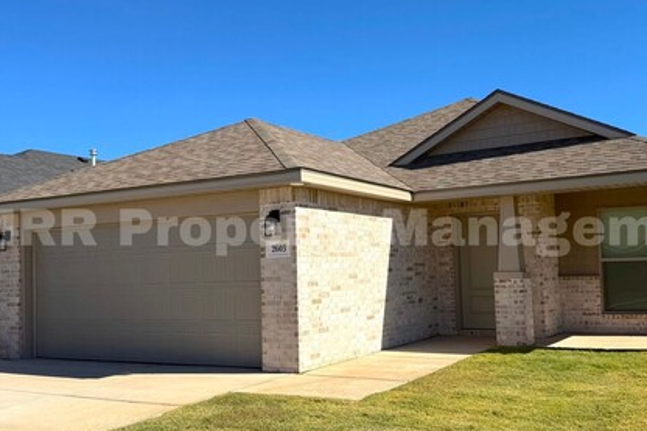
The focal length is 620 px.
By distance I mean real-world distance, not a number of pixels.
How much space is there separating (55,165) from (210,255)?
15.0m

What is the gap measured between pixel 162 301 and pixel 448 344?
18.2ft

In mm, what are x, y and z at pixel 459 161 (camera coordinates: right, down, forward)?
(2960, -1180, 13503)

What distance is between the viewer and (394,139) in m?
16.3

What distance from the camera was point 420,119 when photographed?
17.4 meters

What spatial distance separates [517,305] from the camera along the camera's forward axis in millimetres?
11266

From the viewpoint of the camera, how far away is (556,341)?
1188cm

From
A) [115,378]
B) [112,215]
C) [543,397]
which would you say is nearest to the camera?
[543,397]

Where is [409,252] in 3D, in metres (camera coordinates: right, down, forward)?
(1.82, 0.79, 13.05)

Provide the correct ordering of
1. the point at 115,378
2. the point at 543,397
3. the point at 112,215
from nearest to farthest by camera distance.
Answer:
the point at 543,397
the point at 115,378
the point at 112,215

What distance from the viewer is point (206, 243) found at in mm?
10758

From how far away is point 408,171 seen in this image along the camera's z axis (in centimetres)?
1371

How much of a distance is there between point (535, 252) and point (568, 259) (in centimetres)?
98

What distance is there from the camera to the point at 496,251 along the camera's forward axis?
13.3 metres

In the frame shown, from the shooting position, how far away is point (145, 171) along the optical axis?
11.8 meters

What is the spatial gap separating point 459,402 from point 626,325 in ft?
23.7

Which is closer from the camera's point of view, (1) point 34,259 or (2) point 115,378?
(2) point 115,378

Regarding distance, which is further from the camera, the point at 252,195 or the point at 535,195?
the point at 535,195

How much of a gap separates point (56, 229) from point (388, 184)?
6636mm

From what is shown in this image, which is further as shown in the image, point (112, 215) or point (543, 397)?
point (112, 215)

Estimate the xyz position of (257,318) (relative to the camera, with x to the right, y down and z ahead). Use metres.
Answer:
(-1.08, 1.68, 10.18)

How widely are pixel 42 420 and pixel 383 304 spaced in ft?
21.5

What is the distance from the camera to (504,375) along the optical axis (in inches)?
339
